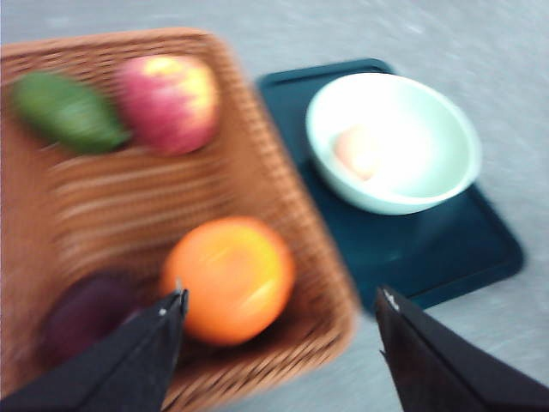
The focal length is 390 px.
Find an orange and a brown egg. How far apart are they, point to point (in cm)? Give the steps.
Orange: at (233, 263), depth ≈ 22.7 cm
Brown egg: at (355, 148), depth ≈ 35.8 cm
Offset in the image plane ≈ 12.8 cm
Depth offset = 35.8 - 22.7 = 13.1 cm
Total distance = sqrt(offset in the image plane^2 + depth offset^2) = sqrt(12.8^2 + 13.1^2) = 18.3 cm
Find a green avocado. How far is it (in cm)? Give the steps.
Pixel: (77, 118)
Edges: (58, 141), (83, 84)
Size in the image = sqrt((83 - 58)^2 + (141 - 84)^2) = 62 px
True size ≈ 4.6 cm
Distance = focal length * true size / size in the image = 390 * 4.6 / 62 = 28.9 cm
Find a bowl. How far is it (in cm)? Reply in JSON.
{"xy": [427, 139], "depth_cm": 37.2}
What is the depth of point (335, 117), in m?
0.355
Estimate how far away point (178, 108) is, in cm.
28.4
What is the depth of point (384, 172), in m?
0.372
